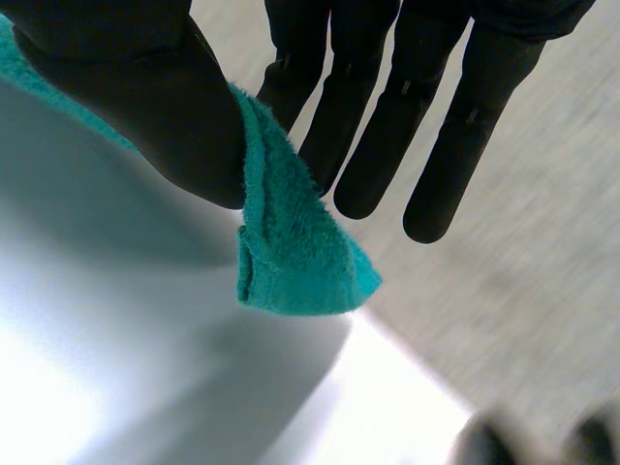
farther one between pixel column 511, row 307 and pixel column 426, row 448 ... Pixel column 511, row 307
farther one between pixel column 522, row 314 and pixel column 334, row 377 ... Pixel column 522, row 314
camera depth of pixel column 533, row 126 ... 17.8 inches
pixel column 523, row 155 z-depth ... 18.1 inches
pixel column 606, row 362 observed depth ... 17.7 inches
